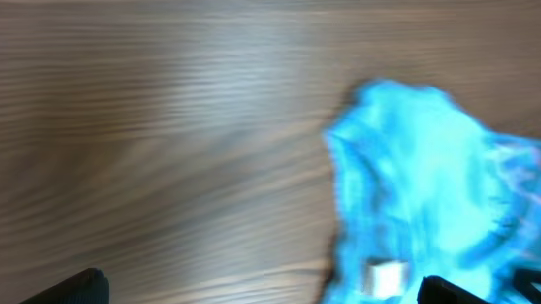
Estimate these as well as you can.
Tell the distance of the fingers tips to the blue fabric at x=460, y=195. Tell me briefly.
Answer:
The distance separating the blue fabric at x=460, y=195 from the fingertips is 27.5 centimetres.
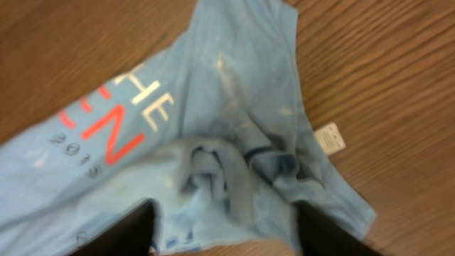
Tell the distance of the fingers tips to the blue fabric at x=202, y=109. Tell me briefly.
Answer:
The distance separating the blue fabric at x=202, y=109 from the fingertips is 13.9 centimetres.
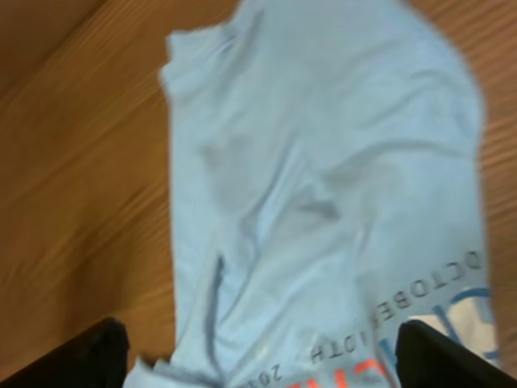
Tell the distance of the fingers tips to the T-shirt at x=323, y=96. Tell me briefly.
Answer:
The distance separating the T-shirt at x=323, y=96 from the fingertips is 31.5 centimetres.
